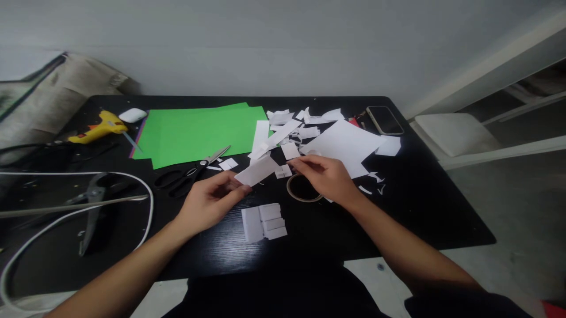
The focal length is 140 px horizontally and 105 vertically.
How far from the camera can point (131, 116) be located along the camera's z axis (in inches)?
14.93

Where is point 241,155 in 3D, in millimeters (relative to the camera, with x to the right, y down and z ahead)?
(-90, -7, 359)

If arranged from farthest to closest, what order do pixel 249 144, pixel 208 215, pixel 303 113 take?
pixel 303 113
pixel 249 144
pixel 208 215

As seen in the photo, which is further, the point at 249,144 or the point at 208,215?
the point at 249,144

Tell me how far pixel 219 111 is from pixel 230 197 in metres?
0.384

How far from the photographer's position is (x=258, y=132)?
0.400m

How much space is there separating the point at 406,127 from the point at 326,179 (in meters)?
0.432

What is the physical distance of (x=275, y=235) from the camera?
0.880ft

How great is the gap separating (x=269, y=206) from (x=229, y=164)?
160mm

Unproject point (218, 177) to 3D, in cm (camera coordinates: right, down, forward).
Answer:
(-8.8, 3.9, 21.4)

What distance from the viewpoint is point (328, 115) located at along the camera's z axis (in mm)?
439

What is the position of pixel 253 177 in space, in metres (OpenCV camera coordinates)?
(-0.038, 0.043, 0.232)

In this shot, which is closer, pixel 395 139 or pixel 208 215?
pixel 208 215

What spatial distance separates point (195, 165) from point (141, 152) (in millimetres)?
149

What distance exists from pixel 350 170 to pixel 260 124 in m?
0.297

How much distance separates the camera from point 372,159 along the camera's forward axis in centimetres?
39.6

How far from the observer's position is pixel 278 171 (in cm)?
33.6

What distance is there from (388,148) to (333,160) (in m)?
0.261

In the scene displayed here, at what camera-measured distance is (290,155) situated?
353 mm

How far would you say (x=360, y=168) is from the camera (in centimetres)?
36.6

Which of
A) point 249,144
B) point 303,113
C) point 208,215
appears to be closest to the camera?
point 208,215

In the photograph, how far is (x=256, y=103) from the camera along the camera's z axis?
0.719 metres
